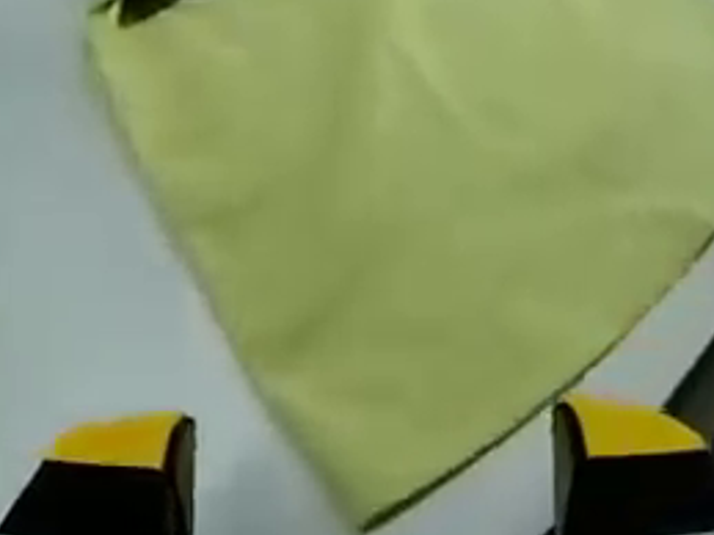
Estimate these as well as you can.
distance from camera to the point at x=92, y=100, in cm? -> 21.7 centimeters.
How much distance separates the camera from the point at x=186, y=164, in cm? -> The depth is 20.2 centimeters.
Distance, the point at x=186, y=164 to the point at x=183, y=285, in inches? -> About 1.9 inches apart.
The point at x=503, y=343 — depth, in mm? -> 178 millimeters, roughly.
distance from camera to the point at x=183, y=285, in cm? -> Its depth is about 18.0 centimeters.
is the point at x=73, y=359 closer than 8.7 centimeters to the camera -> no
